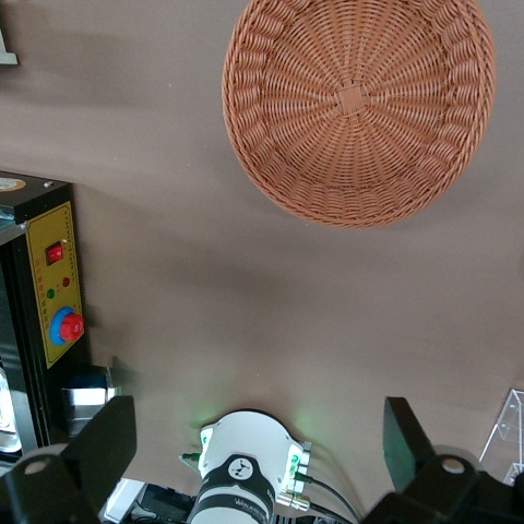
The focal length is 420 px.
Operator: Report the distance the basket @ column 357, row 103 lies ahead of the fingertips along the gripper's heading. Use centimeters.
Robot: Looks like 38.0 cm.
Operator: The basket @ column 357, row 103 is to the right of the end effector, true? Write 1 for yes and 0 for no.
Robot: 1
